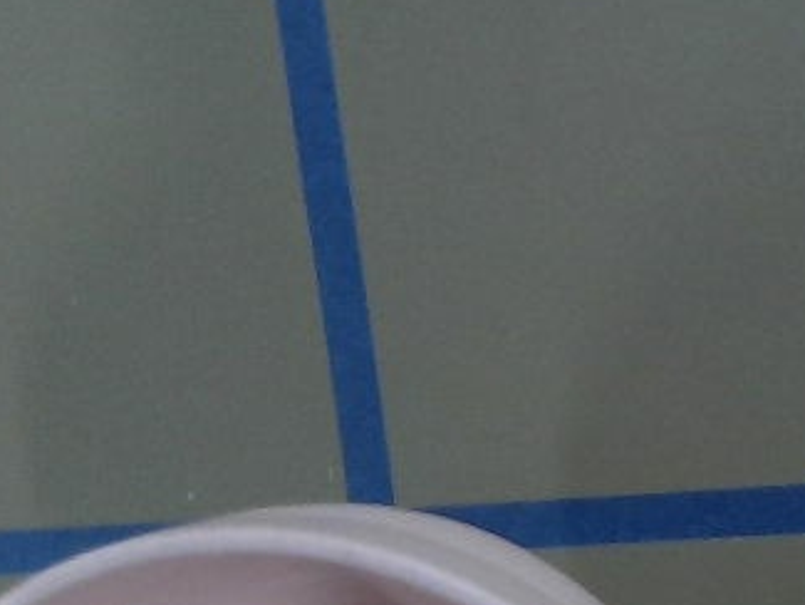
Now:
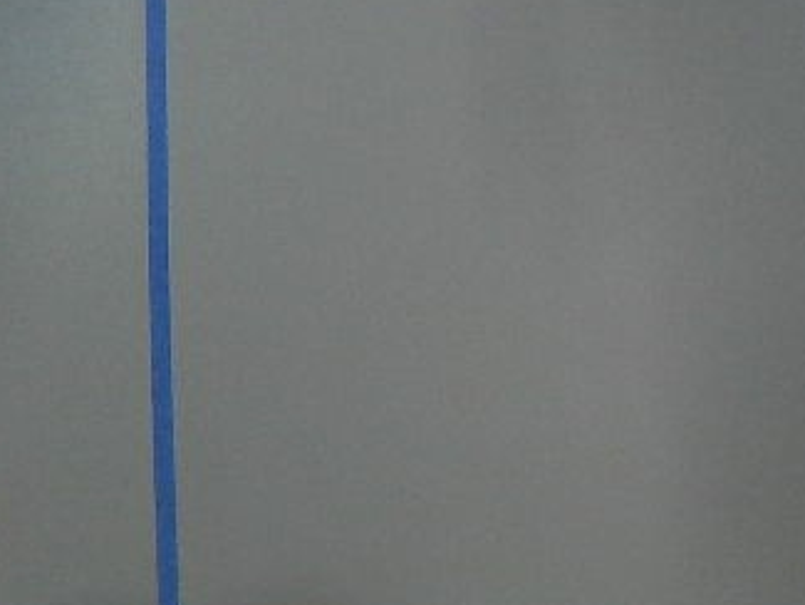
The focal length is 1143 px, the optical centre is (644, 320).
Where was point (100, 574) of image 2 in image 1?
[241, 403]
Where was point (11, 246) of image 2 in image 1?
out of view
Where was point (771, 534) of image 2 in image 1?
out of view
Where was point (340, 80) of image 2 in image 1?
out of view
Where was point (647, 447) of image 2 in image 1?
out of view
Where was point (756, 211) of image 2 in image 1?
out of view
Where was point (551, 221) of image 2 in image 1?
out of view
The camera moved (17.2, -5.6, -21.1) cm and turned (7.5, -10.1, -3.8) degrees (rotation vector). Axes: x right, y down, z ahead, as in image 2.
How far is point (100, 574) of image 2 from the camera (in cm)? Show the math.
Same point in image 1: (241, 403)
Lens distortion: small
Without the rotation = (241, 403) rotated by (-7.5, 10.1, 3.8) degrees = (443, 529)
Parallax in x = 443 − 100 = 343 px
Pixels from centre = 443 − 644 = -201 px
Depth = (focal length × move right − pixels from centre × move ahead) / parallax = (1143 × 17.2 − (-201) × (-21.1)) / 343 = (19659.6 − 4241.1) / 343 = 15418.5 / 343 = 45.0 cm
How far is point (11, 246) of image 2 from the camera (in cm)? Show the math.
Same point in image 1: out of view, so can't triangulate
Depth ≈ 47.0 cm
